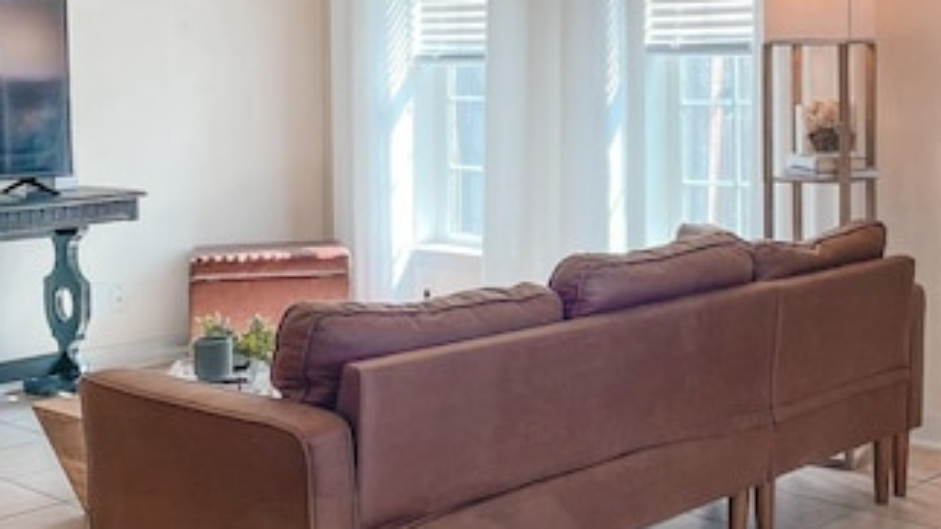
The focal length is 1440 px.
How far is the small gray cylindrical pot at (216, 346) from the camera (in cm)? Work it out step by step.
Opposite edges: (214, 317), (214, 383)
Real size ≈ 18.2 cm
Size in the image = 383 − 317 = 66 px
Distance = focal length × real size / size in the image = 1440 × 18.2 / 66 = 397.1 cm
